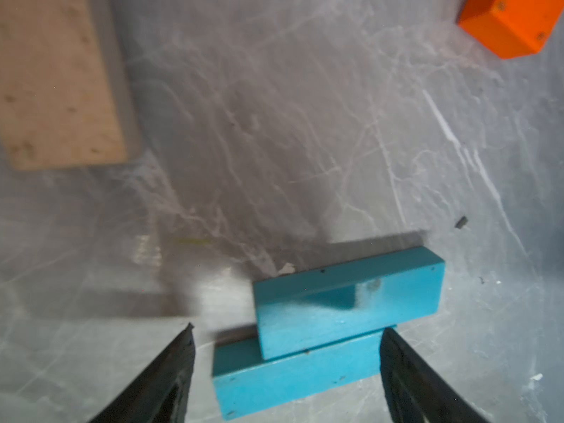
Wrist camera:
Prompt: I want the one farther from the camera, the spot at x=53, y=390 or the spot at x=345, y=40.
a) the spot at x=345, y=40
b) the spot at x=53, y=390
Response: b)

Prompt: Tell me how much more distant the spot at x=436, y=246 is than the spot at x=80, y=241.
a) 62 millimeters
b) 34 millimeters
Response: b)

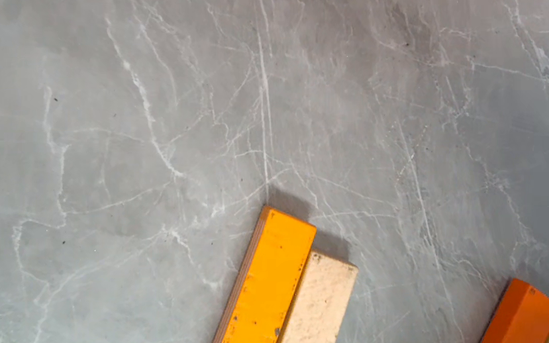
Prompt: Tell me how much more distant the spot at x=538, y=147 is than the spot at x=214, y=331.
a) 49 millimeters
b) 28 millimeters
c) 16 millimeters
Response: a)

